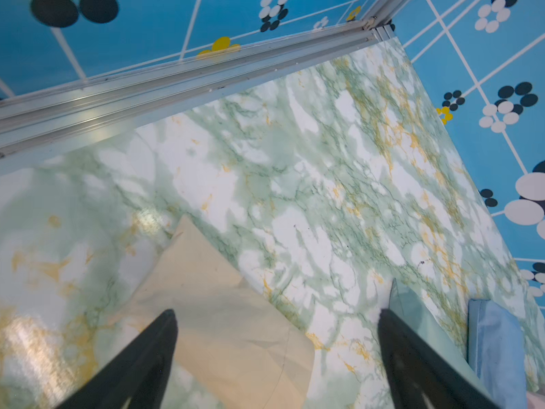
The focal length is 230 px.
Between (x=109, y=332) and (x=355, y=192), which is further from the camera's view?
(x=355, y=192)

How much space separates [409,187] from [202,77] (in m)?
0.350

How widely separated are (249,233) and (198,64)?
215 millimetres

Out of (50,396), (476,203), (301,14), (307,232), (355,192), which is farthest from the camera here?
(476,203)

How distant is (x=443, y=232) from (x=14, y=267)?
52.6cm

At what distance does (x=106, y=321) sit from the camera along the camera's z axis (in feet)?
0.579

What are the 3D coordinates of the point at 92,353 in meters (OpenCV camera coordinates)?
(-0.130, 0.100, 0.170)

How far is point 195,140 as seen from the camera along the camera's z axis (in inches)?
8.99

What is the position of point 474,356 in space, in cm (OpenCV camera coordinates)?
(30.2, 21.2, 35.3)

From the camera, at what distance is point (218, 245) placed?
0.729 ft

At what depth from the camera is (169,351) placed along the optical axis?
3.70 inches

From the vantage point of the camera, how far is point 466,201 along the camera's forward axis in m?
0.450

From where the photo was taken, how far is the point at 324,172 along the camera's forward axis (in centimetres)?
29.9

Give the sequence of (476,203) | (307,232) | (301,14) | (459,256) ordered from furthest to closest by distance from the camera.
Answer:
(476,203)
(459,256)
(301,14)
(307,232)

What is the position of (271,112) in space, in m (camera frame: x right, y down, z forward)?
(-0.001, -0.107, 0.277)

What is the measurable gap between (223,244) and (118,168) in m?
0.111

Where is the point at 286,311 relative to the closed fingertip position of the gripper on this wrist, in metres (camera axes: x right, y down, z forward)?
(0.015, 0.057, 0.145)

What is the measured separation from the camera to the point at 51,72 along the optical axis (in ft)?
0.654

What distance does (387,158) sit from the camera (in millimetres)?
363

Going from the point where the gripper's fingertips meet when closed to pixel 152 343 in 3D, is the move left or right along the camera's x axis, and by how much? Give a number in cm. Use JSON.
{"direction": "left", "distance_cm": 4.1}

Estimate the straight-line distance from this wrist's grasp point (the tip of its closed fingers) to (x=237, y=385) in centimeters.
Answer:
11.5

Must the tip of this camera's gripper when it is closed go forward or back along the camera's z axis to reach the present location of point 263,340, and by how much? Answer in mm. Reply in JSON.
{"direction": "forward", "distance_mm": 94}

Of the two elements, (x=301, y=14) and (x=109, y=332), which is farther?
(x=301, y=14)

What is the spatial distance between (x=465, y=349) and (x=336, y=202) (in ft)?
1.027

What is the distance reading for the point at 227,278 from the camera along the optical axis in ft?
0.657

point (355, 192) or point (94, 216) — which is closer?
point (94, 216)

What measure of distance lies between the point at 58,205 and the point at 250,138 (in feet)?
0.580
